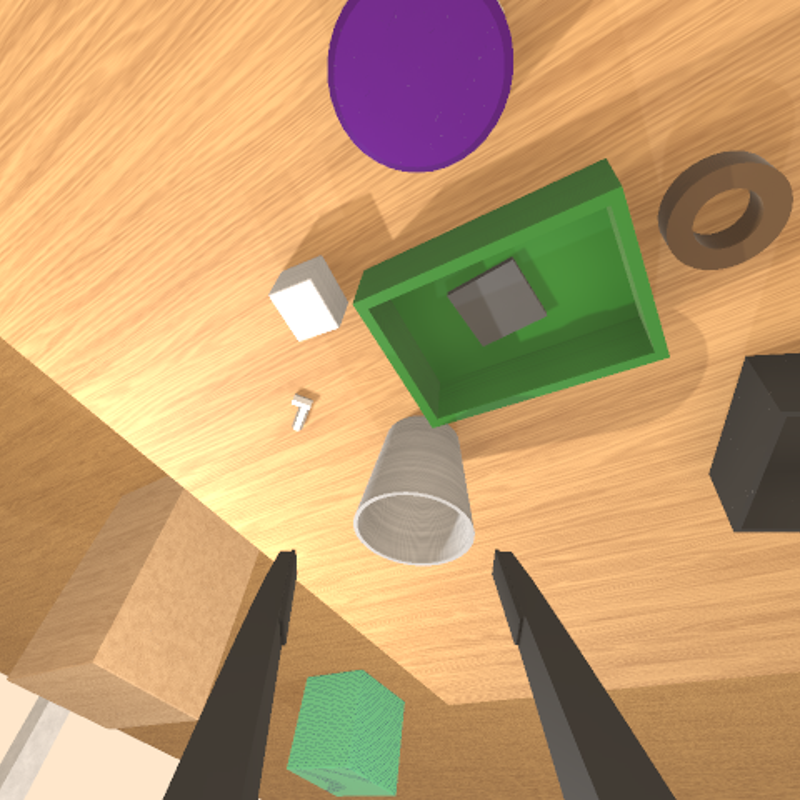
the roll of tape at pixel 745,229 lateral side vs the fingertips = right
sideways move to the tile at pixel 497,302 (centimetres; positive means right) = 7.7
TCP line-up move for the tray at pixel 557,274 (centimetres; use signs: + is right and down) = [11.0, -4.2]
